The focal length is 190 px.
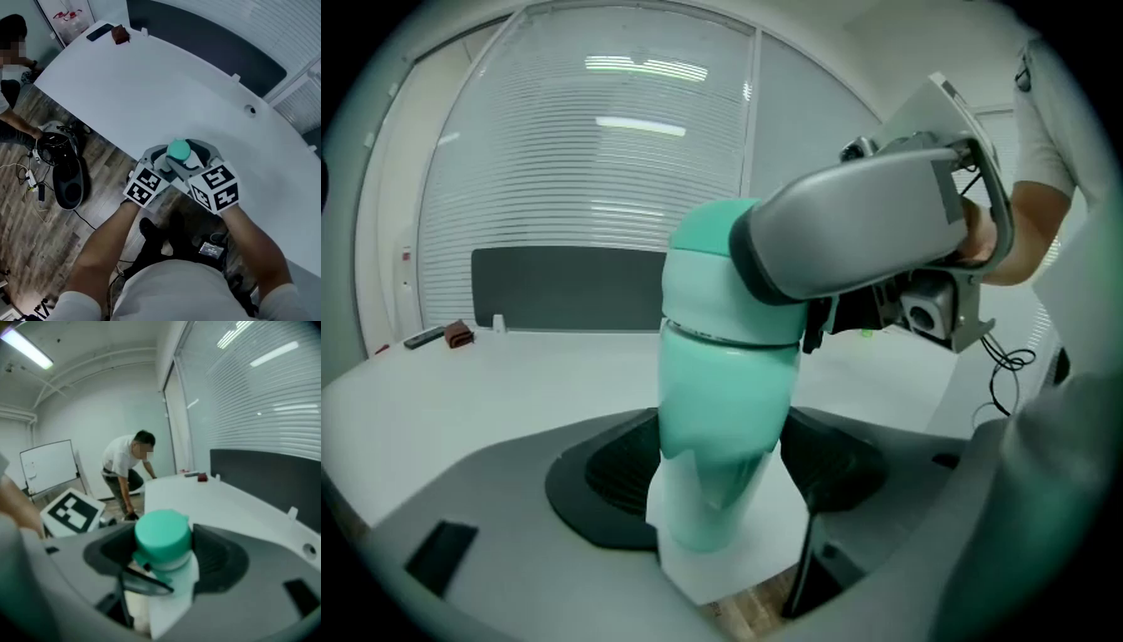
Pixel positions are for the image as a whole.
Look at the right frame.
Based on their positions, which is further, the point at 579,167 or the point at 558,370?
the point at 579,167

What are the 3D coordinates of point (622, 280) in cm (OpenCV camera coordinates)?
(-28.8, -11.0, 51.4)

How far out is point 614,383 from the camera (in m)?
0.315

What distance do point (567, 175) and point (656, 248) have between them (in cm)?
37.1

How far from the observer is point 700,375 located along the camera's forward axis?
2.40 inches

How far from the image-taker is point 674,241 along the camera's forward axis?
6.3cm

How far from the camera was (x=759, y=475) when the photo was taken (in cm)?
8.3

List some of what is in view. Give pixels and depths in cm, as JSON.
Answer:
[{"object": "bottle", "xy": [720, 413], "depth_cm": 6.3}]

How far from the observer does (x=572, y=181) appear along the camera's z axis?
406 millimetres

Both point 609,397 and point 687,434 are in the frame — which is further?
point 609,397

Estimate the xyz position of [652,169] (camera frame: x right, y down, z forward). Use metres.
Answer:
(-0.214, -0.463, 0.485)

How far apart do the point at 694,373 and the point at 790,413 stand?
0.050m

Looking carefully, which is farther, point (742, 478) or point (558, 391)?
point (558, 391)

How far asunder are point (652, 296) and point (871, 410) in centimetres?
61.8

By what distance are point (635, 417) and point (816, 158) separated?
44.03 inches

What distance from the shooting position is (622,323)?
546 mm

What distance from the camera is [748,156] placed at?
1.897 ft

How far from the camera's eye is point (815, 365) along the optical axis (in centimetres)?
48.1
